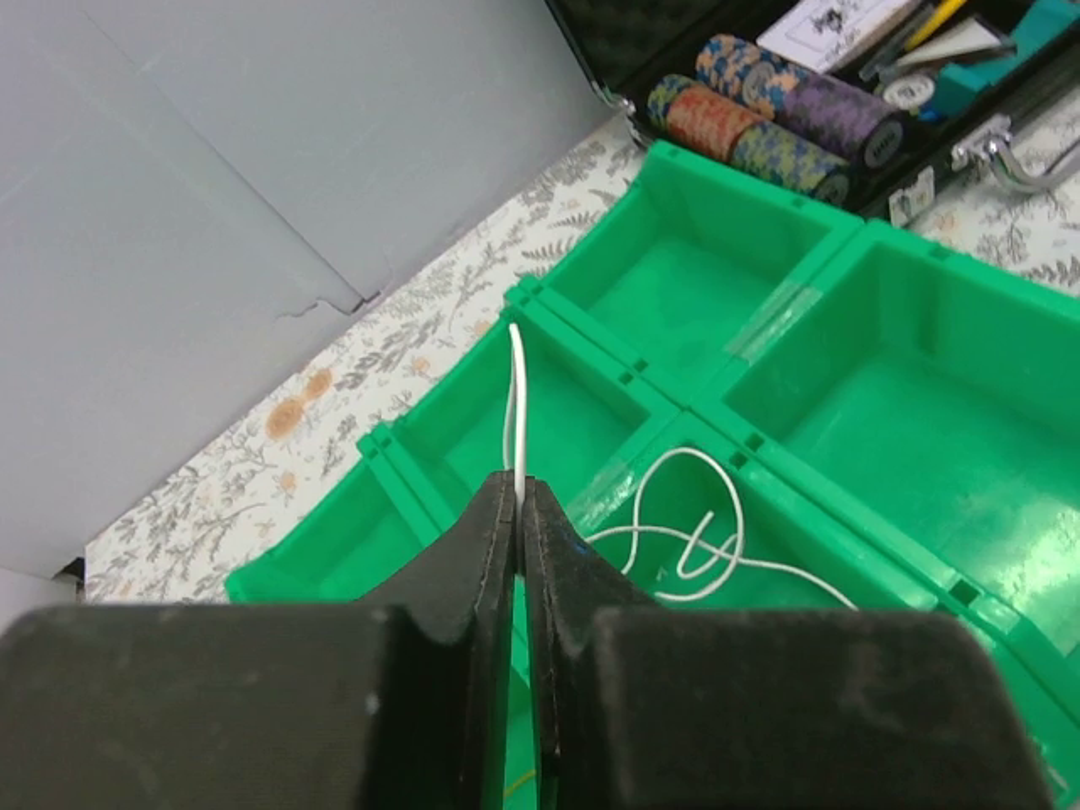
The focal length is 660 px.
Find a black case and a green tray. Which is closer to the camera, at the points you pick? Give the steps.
Black case: at (628, 46), depth ≈ 47.9 cm
Green tray: at (696, 260), depth ≈ 43.1 cm
Compare the depths: 43.1 < 47.9
Answer: green tray
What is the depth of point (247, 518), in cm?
51.9
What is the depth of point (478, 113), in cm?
51.8
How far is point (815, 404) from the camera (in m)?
0.34
